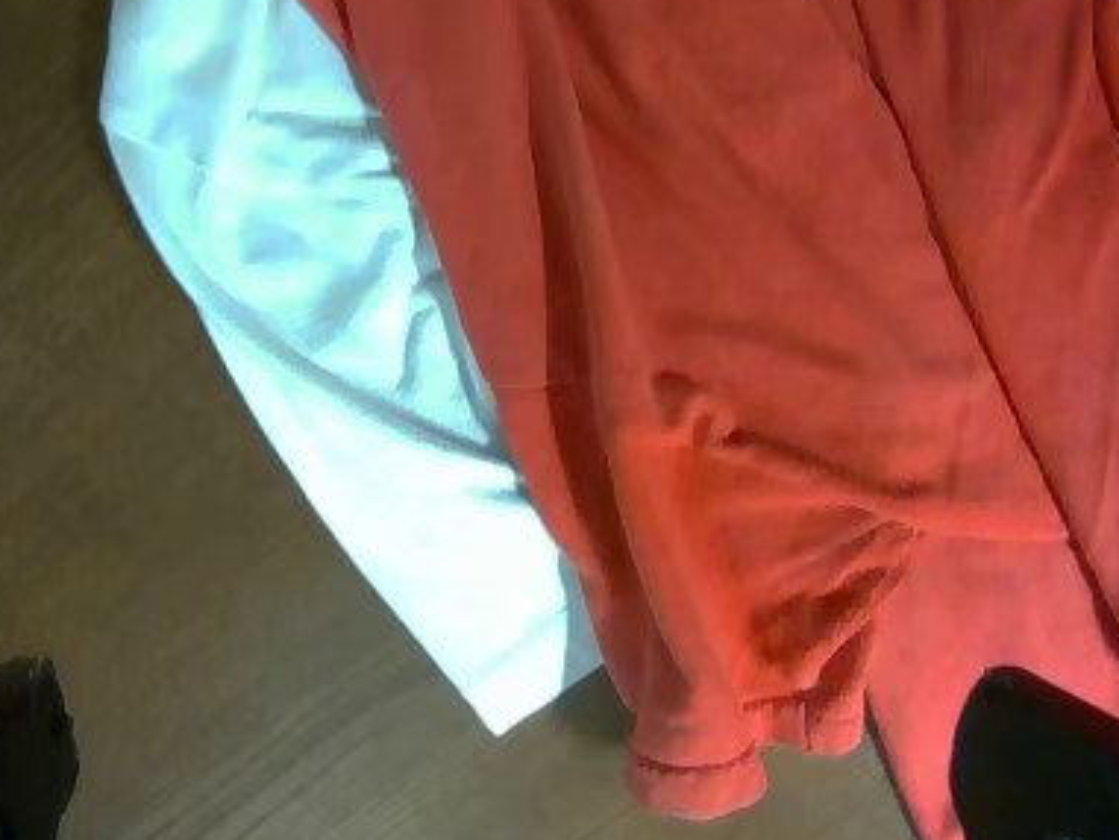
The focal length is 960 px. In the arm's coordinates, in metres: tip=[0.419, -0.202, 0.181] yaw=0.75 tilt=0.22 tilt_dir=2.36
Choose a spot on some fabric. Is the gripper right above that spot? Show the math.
Fabric: pixel (262, 180)
Where the gripper would land: (520, 364)
Gap right in the picture ≈ -0.071 m
Gap up in the picture ≈ 0.048 m
Picture right, in the arm's axes = (cos(yaw), sin(yaw)) = (cos(0.75), sin(0.75)) = (0.732, 0.682)
Picture up, in the arm's axes = (-sin(yaw), cos(yaw)) = (-0.682, 0.732)
Move = gap right · picture right + gap up · picture up = -0.071 · (0.732, 0.682) + 0.048 · (-0.682, 0.732) = (-0.085, -0.013) m
Target = tip + move = (0.419, -0.202) + (-0.085, -0.013) = (0.334, -0.215) m
Length of the move = √((-0.085)² + (-0.013)²) = 0.086 m
Lined up (within 0.02 m)? 0.086 ≥ 0.02, so no
